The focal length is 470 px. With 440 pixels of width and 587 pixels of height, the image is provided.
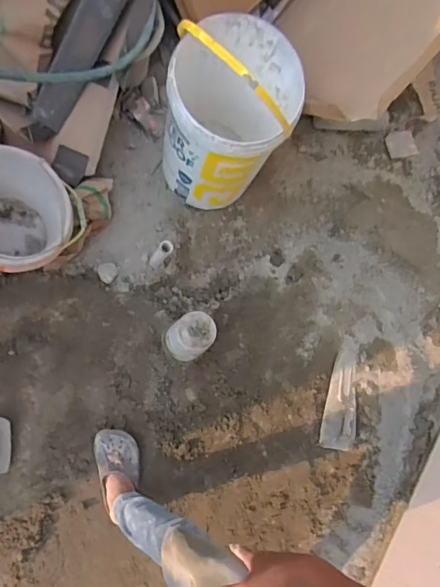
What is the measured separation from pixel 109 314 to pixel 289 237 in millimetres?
575

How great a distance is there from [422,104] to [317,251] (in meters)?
0.556

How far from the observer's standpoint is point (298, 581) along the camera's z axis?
511 millimetres

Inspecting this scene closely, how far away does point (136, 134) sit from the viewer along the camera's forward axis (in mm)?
1415

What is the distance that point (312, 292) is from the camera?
4.704ft

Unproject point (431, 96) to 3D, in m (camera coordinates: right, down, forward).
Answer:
(0.617, -0.558, 1.612)

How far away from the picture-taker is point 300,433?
4.323ft

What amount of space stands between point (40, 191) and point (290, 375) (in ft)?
2.713

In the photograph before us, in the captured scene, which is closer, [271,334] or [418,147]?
[271,334]

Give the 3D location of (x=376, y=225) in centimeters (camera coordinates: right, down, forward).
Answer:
(46.1, -18.6, 153.1)

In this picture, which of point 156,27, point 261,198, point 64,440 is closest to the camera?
point 64,440

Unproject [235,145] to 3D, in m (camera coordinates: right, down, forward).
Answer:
(0.027, -0.307, 1.110)

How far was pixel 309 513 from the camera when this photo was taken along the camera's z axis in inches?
49.77

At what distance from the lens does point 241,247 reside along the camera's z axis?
142.4cm

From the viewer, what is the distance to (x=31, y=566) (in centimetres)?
107.4

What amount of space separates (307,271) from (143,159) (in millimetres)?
567

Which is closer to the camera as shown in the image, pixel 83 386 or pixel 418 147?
pixel 83 386

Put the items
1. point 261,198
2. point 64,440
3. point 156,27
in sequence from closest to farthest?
point 64,440, point 156,27, point 261,198

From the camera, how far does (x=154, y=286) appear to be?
131.1cm

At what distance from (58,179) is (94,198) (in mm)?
127

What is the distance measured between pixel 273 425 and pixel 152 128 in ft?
2.997

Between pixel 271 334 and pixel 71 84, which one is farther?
pixel 271 334

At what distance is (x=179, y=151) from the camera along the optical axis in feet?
4.035
